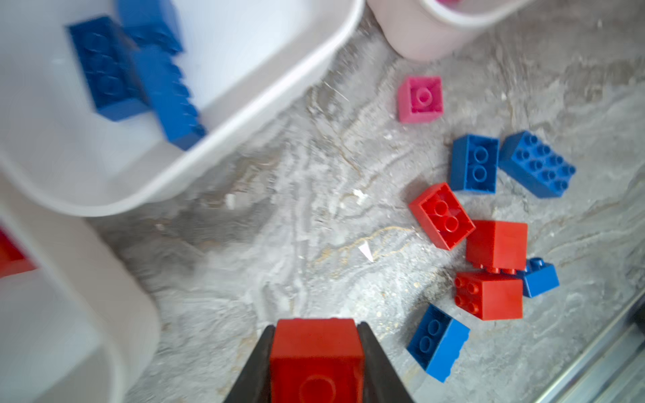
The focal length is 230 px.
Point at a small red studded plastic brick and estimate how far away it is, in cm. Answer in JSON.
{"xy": [437, 210], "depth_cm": 20.6}
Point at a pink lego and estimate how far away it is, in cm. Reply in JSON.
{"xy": [420, 90], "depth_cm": 19.9}
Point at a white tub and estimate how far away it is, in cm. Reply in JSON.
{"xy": [88, 165], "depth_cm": 17.1}
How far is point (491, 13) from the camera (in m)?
0.158
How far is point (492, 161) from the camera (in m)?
0.207
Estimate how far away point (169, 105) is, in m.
0.163
